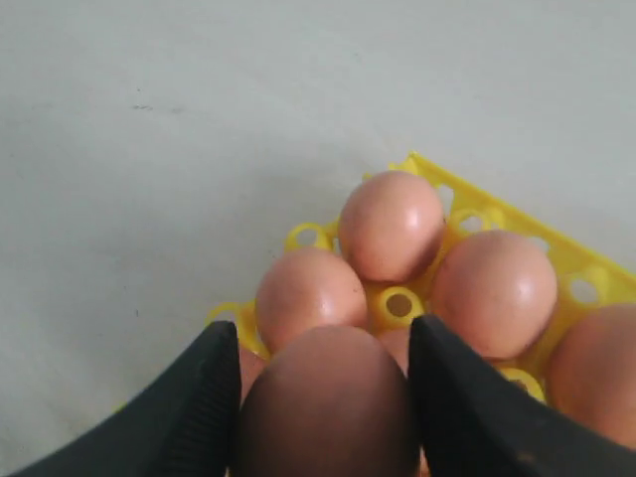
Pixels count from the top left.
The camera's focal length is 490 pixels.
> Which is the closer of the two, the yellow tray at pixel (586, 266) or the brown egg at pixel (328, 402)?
The brown egg sits closer.
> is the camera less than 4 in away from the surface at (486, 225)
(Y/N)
N
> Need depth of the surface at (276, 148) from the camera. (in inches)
Around 11.8 in.
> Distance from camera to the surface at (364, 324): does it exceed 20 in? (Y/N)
N
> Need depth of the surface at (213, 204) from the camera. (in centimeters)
Close to 28.3 cm.
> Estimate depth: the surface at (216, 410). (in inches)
3.8 in, roughly.
